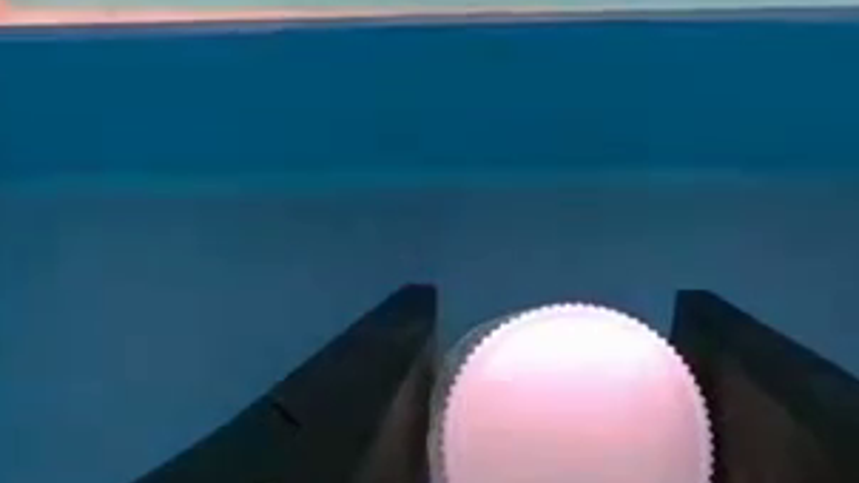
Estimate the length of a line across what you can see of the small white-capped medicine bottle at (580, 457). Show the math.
Actual size ≈ 2.6 cm
Edge pixels: (430, 457), (712, 457)
Size in pixels = 712 − 430 = 282 px
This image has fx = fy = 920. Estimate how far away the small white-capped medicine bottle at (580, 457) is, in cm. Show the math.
Depth = focal length × actual size / size in pixels = 920 × 2.6 / 282 = 8.5 cm
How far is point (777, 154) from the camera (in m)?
0.158
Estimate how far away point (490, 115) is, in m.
0.139
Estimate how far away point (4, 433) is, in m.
0.160
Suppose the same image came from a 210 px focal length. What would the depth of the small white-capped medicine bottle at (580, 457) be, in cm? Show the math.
Depth = focal length × actual size / size in pixels = 210 × 2.6 / 282 = 1.9 cm
